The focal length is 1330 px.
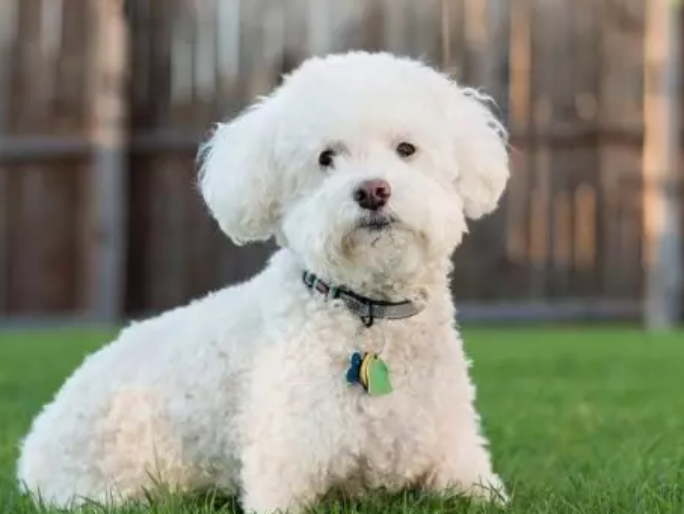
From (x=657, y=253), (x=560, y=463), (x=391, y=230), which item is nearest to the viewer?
(x=391, y=230)

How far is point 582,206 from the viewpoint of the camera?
981cm

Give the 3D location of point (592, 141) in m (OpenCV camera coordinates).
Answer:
(1.84, -0.85, 9.86)

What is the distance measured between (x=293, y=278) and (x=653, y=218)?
6.85 m

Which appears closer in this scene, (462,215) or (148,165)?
(462,215)

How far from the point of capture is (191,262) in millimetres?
9952

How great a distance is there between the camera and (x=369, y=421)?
3.13 m

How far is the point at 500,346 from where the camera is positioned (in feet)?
26.7

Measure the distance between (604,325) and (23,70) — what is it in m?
4.88

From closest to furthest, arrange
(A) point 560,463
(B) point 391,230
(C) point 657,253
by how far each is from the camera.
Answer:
1. (B) point 391,230
2. (A) point 560,463
3. (C) point 657,253

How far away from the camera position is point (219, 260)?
992 centimetres

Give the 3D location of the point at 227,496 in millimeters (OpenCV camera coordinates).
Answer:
(-300, 627, 3456)

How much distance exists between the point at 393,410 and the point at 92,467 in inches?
35.6

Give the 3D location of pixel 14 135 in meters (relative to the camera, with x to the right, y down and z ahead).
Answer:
(-2.55, -0.95, 10.25)

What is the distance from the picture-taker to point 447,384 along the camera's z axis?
326 cm

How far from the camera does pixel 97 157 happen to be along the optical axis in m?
10.0

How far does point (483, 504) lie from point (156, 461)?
2.99ft

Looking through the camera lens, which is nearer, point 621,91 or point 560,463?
point 560,463

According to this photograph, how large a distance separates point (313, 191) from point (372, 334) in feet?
1.25

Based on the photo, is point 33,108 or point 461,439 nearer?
point 461,439

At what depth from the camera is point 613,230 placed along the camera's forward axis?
386 inches

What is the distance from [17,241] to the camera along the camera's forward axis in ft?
33.2

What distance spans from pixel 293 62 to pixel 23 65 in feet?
7.04
